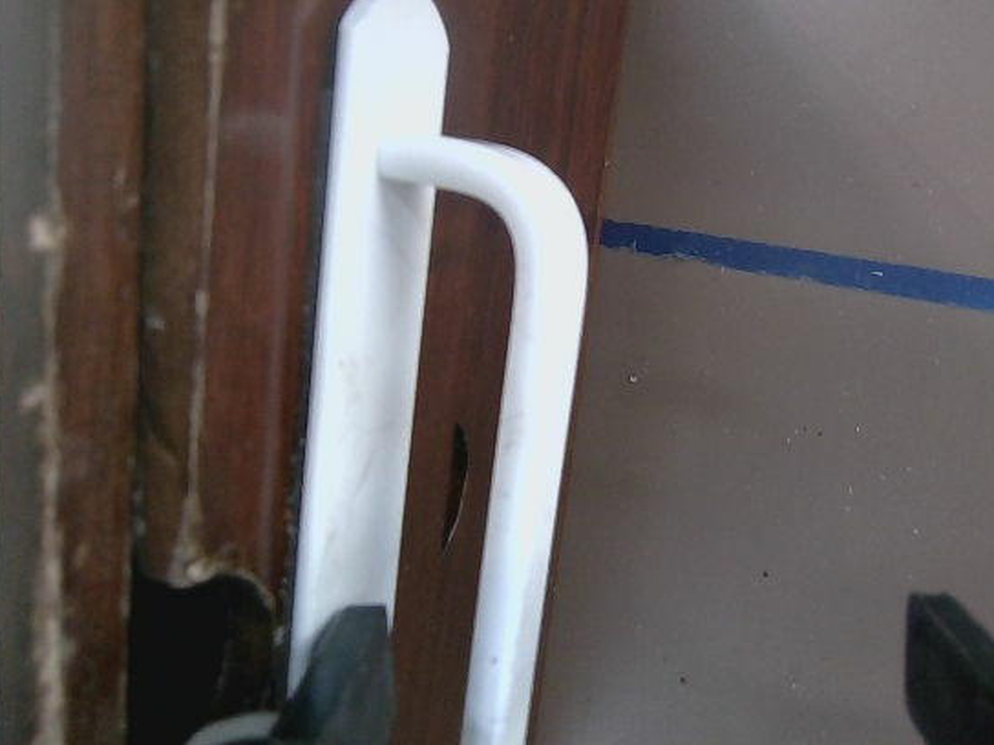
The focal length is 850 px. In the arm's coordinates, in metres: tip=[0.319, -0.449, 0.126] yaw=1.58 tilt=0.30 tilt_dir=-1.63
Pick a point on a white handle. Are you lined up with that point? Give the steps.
White handle: at (395, 156)
Where the gripper would land: (733, 451)
Offset right in the picture ~ -0.024 m
Offset up in the picture ~ 0.083 m
Picture right, in the arm's axes = (cos(yaw), sin(yaw)) = (cos(1.58), sin(1.58)) = (-0.009, 1.000)
Picture up, in the arm's axes = (-sin(yaw), cos(yaw)) = (-1.000, -0.009)
Move = offset right * picture right + offset up * picture up = -0.024 * (-0.009, 1.000) + 0.083 * (-1.000, -0.009) = (-0.083, -0.025) m
Goal = tip + move = (0.319, -0.449) + (-0.083, -0.025) = (0.236, -0.474) m
Length of the move = sqrt((-0.083)**2 + (-0.025)**2) = 0.087 m
Lined up (within 0.02 m)? 0.087 >= 0.02, so no
